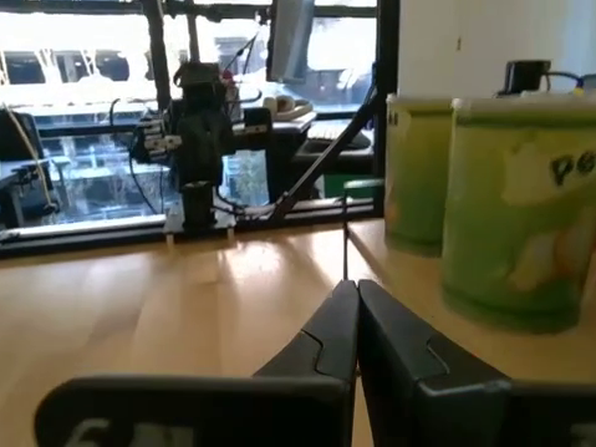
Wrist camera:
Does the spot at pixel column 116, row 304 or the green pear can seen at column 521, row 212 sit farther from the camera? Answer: spot at pixel column 116, row 304
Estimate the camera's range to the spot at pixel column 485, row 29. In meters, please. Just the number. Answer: 2.807
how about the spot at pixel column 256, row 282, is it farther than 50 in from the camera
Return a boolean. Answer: false
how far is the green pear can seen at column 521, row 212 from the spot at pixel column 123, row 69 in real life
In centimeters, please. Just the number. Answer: 333.5
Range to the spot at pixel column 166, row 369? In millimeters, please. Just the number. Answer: 396
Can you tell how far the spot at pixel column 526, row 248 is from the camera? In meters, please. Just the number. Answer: 0.161
